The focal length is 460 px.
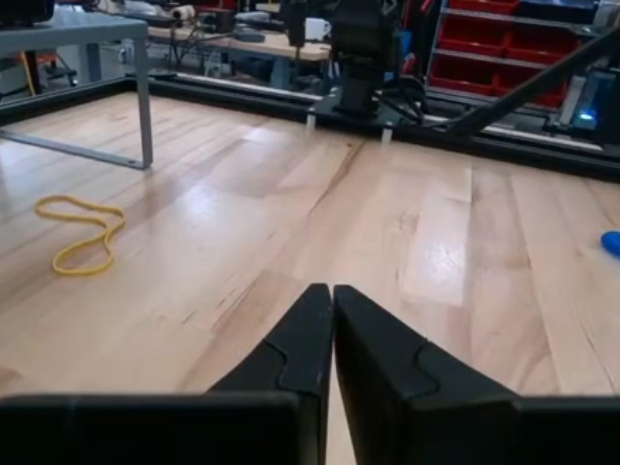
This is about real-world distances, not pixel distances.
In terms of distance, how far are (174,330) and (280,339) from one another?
197mm

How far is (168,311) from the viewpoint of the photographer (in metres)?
0.27

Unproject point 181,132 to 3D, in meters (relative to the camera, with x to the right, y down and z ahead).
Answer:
(-0.162, -0.126, 0.568)

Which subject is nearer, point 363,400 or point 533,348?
point 363,400

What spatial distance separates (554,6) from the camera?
352.4 cm

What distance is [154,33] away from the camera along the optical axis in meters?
1.95

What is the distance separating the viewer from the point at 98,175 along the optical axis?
42.5 centimetres

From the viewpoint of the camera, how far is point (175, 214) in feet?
1.24

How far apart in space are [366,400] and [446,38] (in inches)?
169.89

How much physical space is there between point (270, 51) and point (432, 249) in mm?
1653

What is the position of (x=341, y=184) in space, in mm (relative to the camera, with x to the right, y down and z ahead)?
(31, -49, 471)

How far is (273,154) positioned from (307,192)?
10.6cm

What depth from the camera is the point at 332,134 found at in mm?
620

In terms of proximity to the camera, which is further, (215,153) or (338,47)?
(338,47)

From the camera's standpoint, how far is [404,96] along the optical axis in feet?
2.17

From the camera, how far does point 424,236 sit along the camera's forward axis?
0.39 metres

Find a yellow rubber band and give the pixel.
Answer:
(105, 233)

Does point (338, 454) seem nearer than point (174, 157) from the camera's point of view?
Yes
